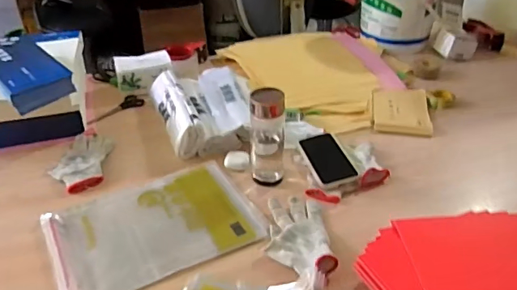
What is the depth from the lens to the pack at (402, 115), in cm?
113.5
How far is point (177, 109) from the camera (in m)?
1.05
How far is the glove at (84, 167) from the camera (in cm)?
96.0
